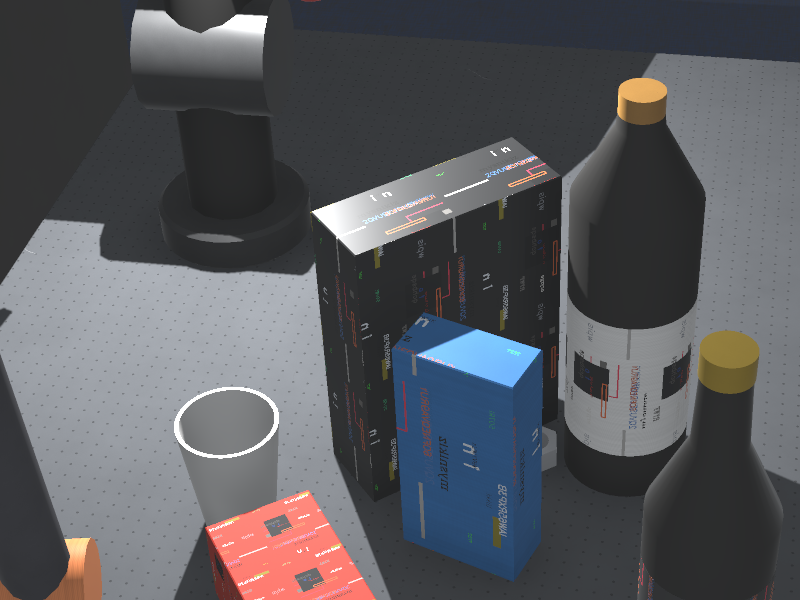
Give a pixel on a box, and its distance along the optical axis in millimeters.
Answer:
(469,443), 1050 millimeters

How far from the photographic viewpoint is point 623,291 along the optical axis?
3.461 ft

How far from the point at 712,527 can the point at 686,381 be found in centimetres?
27.3

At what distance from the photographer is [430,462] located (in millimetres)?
1081

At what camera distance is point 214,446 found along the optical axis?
1.156 meters

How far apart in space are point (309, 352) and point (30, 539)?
0.419m

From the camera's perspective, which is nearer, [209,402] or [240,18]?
[209,402]

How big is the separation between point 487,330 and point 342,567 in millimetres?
206

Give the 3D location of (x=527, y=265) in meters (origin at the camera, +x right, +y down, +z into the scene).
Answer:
(0.088, -0.024, 1.127)

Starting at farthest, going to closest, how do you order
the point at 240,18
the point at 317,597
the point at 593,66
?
the point at 593,66 → the point at 240,18 → the point at 317,597

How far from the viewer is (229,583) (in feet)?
3.450

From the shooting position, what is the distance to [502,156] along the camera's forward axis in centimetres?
112.1

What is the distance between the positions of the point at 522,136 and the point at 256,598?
0.662 metres

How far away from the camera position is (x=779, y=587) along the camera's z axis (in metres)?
1.095

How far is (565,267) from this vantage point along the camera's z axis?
4.542ft

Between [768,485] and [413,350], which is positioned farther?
[413,350]

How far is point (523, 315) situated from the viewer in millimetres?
1153

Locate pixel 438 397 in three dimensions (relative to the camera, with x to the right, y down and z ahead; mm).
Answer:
(25, 62, 1040)
